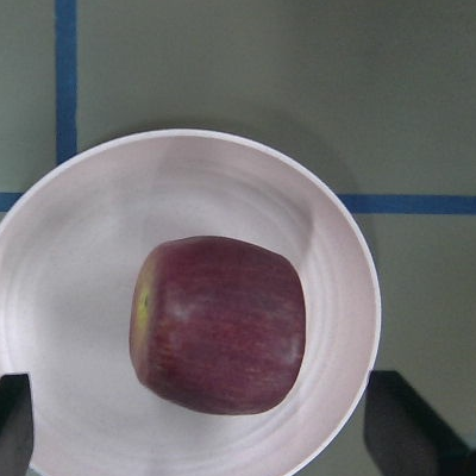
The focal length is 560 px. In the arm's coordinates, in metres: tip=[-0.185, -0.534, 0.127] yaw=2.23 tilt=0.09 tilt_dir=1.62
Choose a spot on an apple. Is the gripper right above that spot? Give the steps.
Apple: at (217, 325)
Going straight down, the gripper lands at: (181, 323)
Gap right in the picture ≈ 0.012 m
Gap up in the picture ≈ -0.001 m
Picture right, in the arm's axes = (cos(yaw), sin(yaw)) = (cos(2.23), sin(2.23)) = (-0.612, 0.790)
Picture up, in the arm's axes = (-sin(yaw), cos(yaw)) = (-0.790, -0.612)
Move = gap right · picture right + gap up · picture up = 0.012 · (-0.612, 0.790) + (-0.001) · (-0.790, -0.612) = (-0.007, 0.010) m
New position = tip + move = (-0.185, -0.534) + (-0.007, 0.010) = (-0.192, -0.524) m
Distance to move = √((-0.007)² + 0.010²) = 0.012 m
Lined up (within 0.02 m)? 0.012 < 0.02, so yes
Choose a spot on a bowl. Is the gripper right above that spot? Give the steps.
Bowl: at (67, 251)
Going straight down, the gripper lands at: (181, 323)
Gap right in the picture ≈ -0.049 m
Gap up in the picture ≈ 0.010 m
Picture right, in the arm's axes = (cos(yaw), sin(yaw)) = (cos(2.23), sin(2.23)) = (-0.612, 0.790)
Picture up, in the arm's axes = (-sin(yaw), cos(yaw)) = (-0.790, -0.612)
Move = gap right · picture right + gap up · picture up = -0.049 · (-0.612, 0.790) + 0.010 · (-0.790, -0.612) = (0.022, -0.045) m
New position = tip + move = (-0.185, -0.534) + (0.022, -0.045) = (-0.163, -0.579) m
Distance to move = √(0.022² + (-0.045)²) = 0.050 m
Lined up (within 0.02 m)? 0.050 ≥ 0.02, so no
